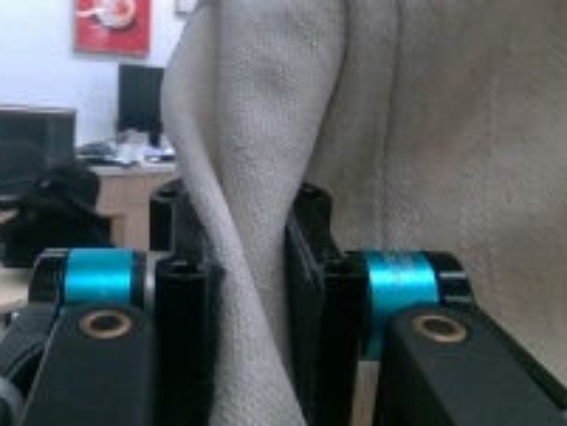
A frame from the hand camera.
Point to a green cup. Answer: I don't see the green cup anywhere in the frame.
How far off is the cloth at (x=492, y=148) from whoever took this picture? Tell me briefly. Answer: 0.16 m, roughly.
